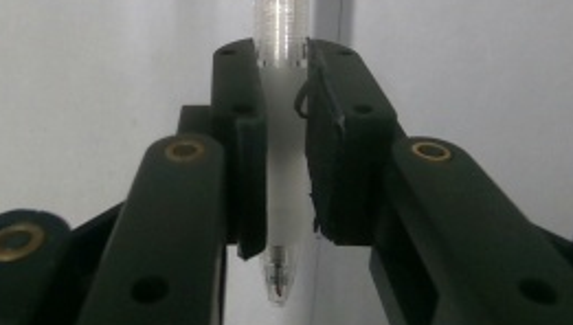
> Compute the depth difference, the point at (77, 7) minus the point at (453, 255).
A: 87 millimeters
B: 145 millimeters
A
> Given the point at (119, 297) and the point at (97, 102), return the one farther from the camera.
A: the point at (119, 297)
B: the point at (97, 102)
B
> Answer this for the image: the point at (34, 93) closer to the camera than the point at (159, 306)?
A: No
B: Yes
A
> the depth at the point at (391, 174)?
A: 83 millimeters
B: 129 millimeters
C: 200 millimeters
D: 53 millimeters
A
